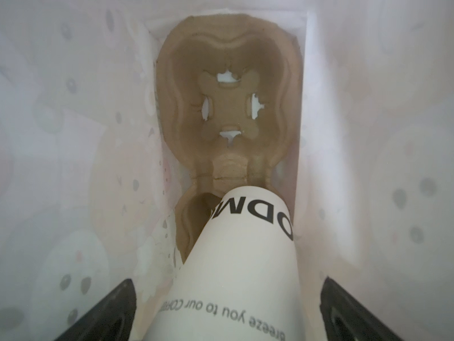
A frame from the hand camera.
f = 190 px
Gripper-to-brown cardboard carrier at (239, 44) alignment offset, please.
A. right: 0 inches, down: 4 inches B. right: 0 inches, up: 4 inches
B
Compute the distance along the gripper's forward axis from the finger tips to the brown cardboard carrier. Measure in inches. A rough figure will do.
4 inches.
